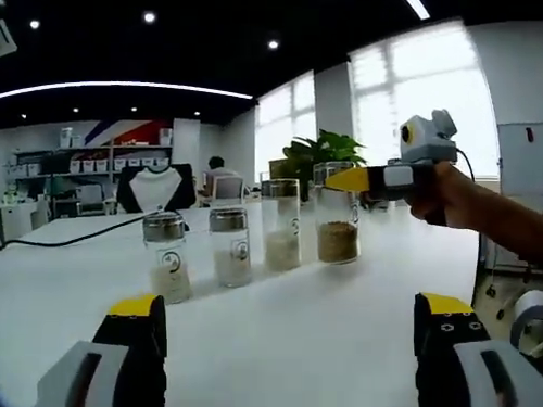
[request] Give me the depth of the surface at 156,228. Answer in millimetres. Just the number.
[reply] 200
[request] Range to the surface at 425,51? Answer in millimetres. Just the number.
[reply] 1665
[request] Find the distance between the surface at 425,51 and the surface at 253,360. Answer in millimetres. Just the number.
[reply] 2883
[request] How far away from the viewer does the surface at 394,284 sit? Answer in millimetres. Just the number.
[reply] 221
